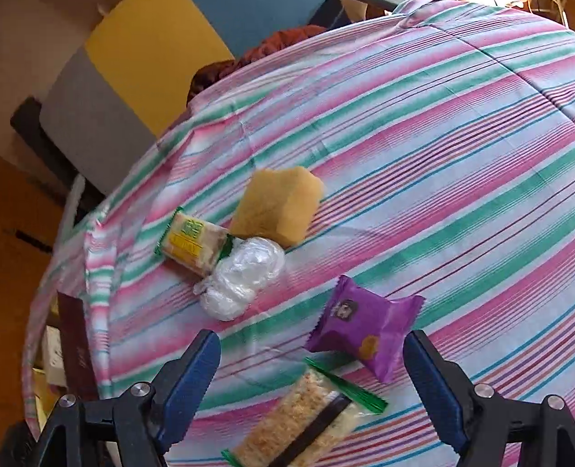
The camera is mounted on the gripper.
depth reading for the surface at (460, 363): 13.5 cm.
real distance the surface at (425, 142) to the surface at (111, 216): 49.2 cm.
the surface at (202, 87) z distance from camera: 55.3 cm.
depth order the surface at (425, 142) vs the surface at (111, 216) - farther: The surface at (111, 216).
foreground pick, the surface at (273, 429) vs the surface at (288, 101): The surface at (273, 429).
depth of the surface at (407, 125): 23.8 cm.
distance between the surface at (202, 87) and the surface at (288, 101): 33.3 cm.
